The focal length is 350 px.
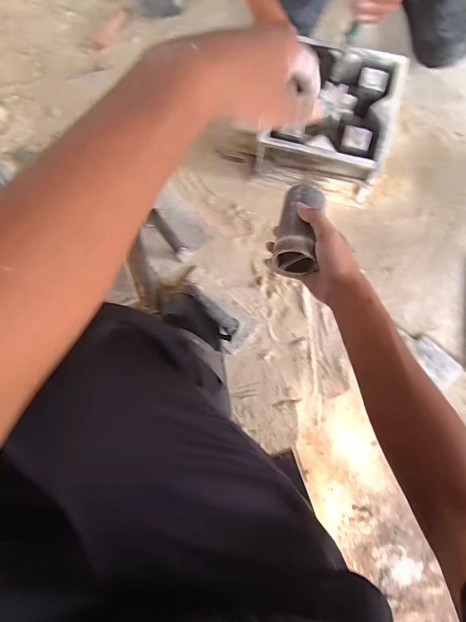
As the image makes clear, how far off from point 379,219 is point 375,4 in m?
0.350

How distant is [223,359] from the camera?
69.9cm

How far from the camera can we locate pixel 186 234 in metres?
0.729

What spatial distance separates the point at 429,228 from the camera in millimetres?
706

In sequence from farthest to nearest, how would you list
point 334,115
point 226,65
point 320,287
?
point 334,115
point 320,287
point 226,65

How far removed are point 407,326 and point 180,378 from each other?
573mm

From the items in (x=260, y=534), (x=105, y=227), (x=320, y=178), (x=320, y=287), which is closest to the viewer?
(x=105, y=227)

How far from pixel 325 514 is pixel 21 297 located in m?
0.699

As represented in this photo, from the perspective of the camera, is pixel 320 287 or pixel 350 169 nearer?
pixel 320 287

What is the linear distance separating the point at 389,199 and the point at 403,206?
0.030 m

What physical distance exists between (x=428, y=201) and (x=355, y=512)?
24.70 inches

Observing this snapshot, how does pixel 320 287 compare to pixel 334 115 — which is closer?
pixel 320 287

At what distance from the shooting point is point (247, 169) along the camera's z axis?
27.17 inches

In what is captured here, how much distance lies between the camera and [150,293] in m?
0.719

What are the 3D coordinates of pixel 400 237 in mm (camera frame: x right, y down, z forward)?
(340, -150, 708)

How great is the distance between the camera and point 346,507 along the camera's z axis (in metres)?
0.662

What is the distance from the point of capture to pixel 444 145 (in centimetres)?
71.8

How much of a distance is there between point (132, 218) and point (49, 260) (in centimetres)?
5.4

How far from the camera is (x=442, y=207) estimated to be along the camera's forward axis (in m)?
0.711

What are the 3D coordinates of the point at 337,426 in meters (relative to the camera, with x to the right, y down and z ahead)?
(0.204, 0.223, 0.678)

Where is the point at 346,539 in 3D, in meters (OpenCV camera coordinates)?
(0.214, 0.429, 0.656)

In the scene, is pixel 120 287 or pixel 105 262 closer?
pixel 105 262

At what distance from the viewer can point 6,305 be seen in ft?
0.492
